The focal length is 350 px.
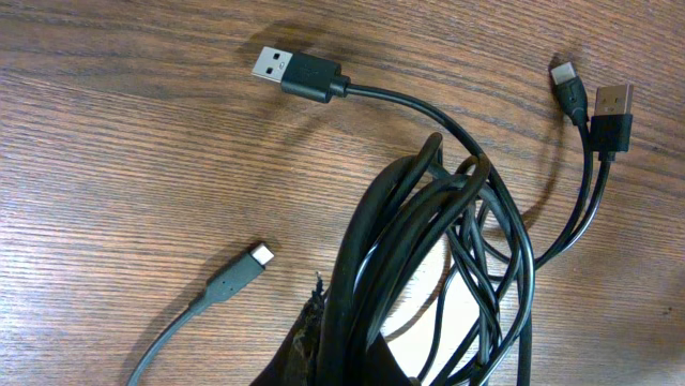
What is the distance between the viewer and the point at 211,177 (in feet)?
0.46

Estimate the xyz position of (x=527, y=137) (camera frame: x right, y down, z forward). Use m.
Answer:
(0.088, -0.027, 0.166)

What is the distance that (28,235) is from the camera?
0.13 meters

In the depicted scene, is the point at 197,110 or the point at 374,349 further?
the point at 197,110

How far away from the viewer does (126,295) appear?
0.474ft

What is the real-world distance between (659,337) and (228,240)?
28.2cm

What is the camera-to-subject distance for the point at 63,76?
0.391 feet

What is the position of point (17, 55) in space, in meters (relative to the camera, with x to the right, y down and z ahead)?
(-0.109, -0.046, 0.115)

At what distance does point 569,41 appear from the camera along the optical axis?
15.7 centimetres

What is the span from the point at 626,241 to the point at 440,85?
15.1cm

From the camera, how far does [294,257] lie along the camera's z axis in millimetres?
157

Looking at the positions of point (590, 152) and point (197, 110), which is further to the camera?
point (590, 152)

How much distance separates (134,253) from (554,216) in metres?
0.20

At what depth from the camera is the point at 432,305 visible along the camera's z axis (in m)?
0.18

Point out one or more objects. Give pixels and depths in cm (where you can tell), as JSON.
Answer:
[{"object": "small plug", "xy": [567, 84], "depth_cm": 15.7}, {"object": "USB-C plug", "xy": [238, 278], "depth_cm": 15.0}, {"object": "cables", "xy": [405, 249]}]

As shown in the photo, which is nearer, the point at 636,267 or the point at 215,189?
the point at 215,189

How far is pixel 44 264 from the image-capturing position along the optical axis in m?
0.13

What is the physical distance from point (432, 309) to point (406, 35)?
13.3 centimetres
